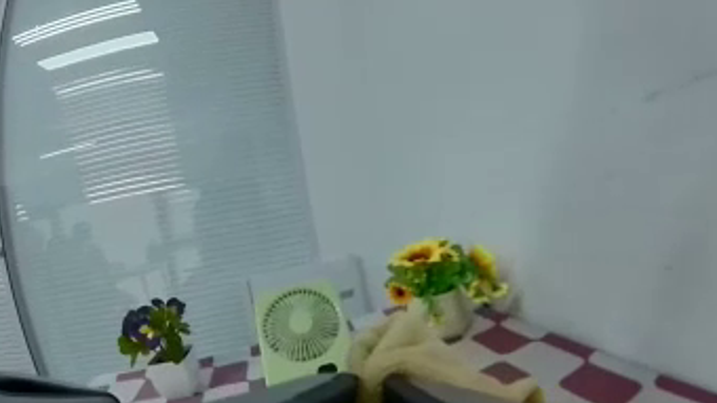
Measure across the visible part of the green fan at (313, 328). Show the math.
Actual span ≈ 12.7 cm
Edge pixels: (261, 340), (345, 322)
Apparent span = √((345 - 261)² + (340 - 322)²) = 86 px
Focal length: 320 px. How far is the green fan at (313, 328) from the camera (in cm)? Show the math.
Distance from the camera = focal length × actual span / apparent span = 320 × 12.7 / 86 = 47.3 cm
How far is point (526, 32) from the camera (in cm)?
37.8
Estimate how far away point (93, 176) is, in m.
0.825
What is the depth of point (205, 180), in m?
0.928
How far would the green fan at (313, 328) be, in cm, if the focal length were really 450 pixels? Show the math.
Distance from the camera = focal length × actual span / apparent span = 450 × 12.7 / 86 = 66.5 cm
